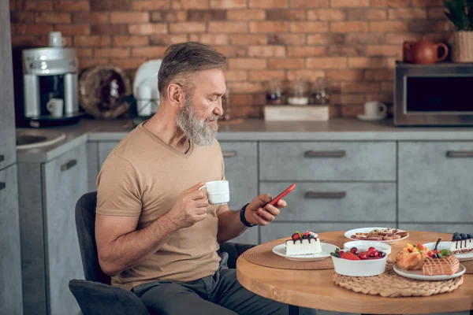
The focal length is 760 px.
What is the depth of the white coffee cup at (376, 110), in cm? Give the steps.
Endpoints: (364, 109), (387, 109)
True size ≈ 13.4 cm
Size in the image = 387 − 364 = 23 px
Distance from the camera = focal length × true size ÷ size in the image = 760 × 13.4 ÷ 23 = 442.8 cm
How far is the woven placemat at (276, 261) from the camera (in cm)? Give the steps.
Endpoints: (246, 251), (333, 268)
True size ≈ 25.2 cm
Size in the image = √((333 − 246)² + (268 − 251)²) = 89 px
Distance from the camera = focal length × true size ÷ size in the image = 760 × 25.2 ÷ 89 = 215.2 cm
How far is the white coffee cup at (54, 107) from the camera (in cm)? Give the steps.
Endpoints: (54, 98), (54, 117)
True size ≈ 10.5 cm
Size in the image = 117 − 98 = 19 px
Distance from the camera = focal length × true size ÷ size in the image = 760 × 10.5 ÷ 19 = 420.0 cm
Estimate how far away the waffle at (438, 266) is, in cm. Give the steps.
Endpoints: (421, 268), (459, 263)
True size ≈ 9.8 cm
Size in the image = √((459 − 421)² + (268 − 263)²) = 38 px
Distance from the camera = focal length × true size ÷ size in the image = 760 × 9.8 ÷ 38 = 196.0 cm
